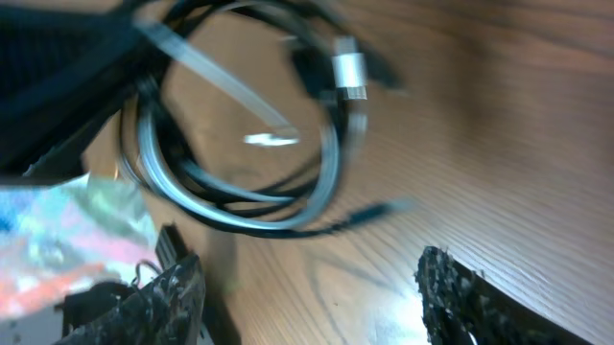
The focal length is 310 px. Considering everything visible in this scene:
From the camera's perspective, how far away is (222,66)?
0.524m

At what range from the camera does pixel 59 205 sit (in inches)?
31.74

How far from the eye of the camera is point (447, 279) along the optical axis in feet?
0.254

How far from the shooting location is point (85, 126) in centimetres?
12.9

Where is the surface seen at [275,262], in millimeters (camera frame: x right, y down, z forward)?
(-32, 103, 352)

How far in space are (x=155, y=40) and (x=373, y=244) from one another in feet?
0.697

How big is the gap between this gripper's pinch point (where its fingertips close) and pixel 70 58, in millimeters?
112

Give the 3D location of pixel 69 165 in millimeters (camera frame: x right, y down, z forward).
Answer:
(-106, -3, 140)

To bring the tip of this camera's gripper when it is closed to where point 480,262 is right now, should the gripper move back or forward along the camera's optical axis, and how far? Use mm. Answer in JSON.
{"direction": "forward", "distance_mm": 103}

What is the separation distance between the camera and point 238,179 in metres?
0.436

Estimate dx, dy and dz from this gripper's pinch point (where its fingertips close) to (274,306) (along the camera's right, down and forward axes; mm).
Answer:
(-32, 115, 249)

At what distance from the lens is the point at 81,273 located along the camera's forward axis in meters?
0.889

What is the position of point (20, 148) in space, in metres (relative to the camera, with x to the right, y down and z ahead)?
(-0.107, -0.009, 0.116)

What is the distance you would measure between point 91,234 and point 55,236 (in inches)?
3.21

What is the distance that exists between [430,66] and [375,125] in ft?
0.207

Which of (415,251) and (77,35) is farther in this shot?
(415,251)

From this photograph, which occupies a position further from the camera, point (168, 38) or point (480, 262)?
point (480, 262)

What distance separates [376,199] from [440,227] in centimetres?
5.8

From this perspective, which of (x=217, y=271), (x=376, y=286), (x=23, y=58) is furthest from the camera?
(x=217, y=271)

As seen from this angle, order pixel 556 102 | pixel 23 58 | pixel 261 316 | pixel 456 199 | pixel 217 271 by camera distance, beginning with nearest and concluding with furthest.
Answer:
pixel 23 58
pixel 556 102
pixel 456 199
pixel 261 316
pixel 217 271

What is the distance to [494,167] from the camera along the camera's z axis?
19.9 centimetres

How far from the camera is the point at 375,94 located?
0.277 m

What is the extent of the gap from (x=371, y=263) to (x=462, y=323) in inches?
7.75

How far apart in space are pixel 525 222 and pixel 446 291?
0.476 ft

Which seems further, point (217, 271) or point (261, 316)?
point (217, 271)

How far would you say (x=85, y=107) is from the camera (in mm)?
123

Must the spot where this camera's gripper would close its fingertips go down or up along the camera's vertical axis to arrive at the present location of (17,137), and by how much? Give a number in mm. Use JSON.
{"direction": "up", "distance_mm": 47}
